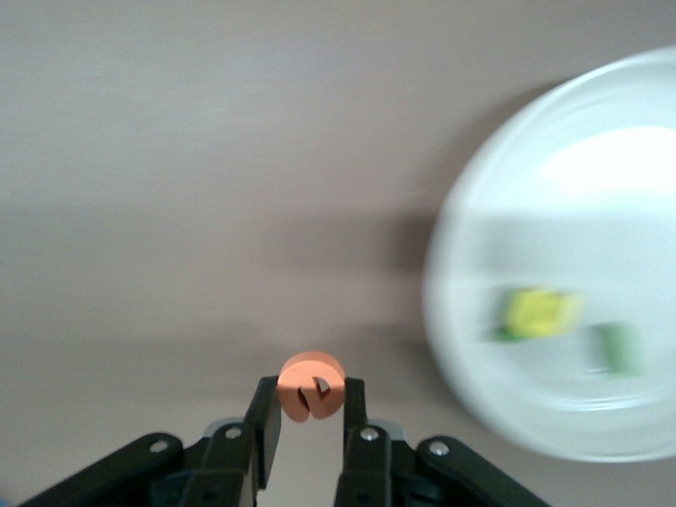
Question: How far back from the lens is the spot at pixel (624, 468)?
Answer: Close to 24.7cm.

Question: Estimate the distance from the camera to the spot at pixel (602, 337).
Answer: I'd say 22.3cm.

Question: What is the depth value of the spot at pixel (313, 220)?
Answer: It's about 21.2cm away.

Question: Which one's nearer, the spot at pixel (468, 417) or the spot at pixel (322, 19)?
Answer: The spot at pixel (322, 19) sits closer.

